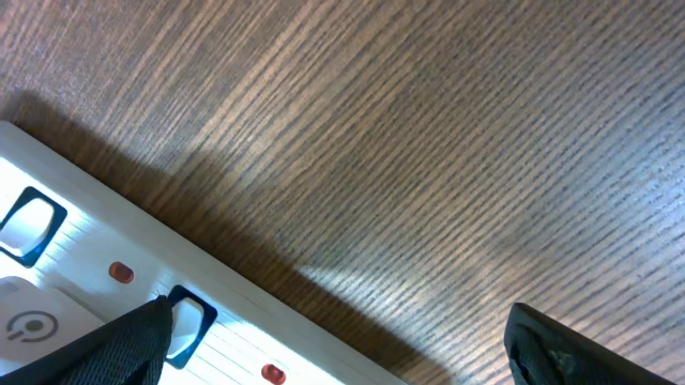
What is the Euclidean distance between the point at <484, 96> and the point at <394, 40>, in metres?
0.029 m.
What's the distance from my viewpoint to the point at <590, 253>?
[A] 0.097 m
[B] 0.036 m
[C] 0.059 m
[D] 0.158 m
[A] 0.097 m
What is the distance between the camera and the point at <484, 96>?
[A] 0.093 m
[B] 0.065 m
[C] 0.133 m
[D] 0.045 m
[A] 0.093 m
i need the depth for the point at <653, 214>
[A] 0.047 m
[B] 0.355 m
[C] 0.092 m
[D] 0.180 m
[C] 0.092 m
How much is the distance from the point at <136, 37> to the point at <590, 253>?
[A] 0.046 m
[B] 0.148 m
[C] 0.025 m
[D] 0.082 m
[B] 0.148 m
how far between the point at <161, 340> and the point at <653, 214>
[A] 0.618 m
[B] 0.288 m
[C] 0.062 m
[D] 0.134 m
[D] 0.134 m
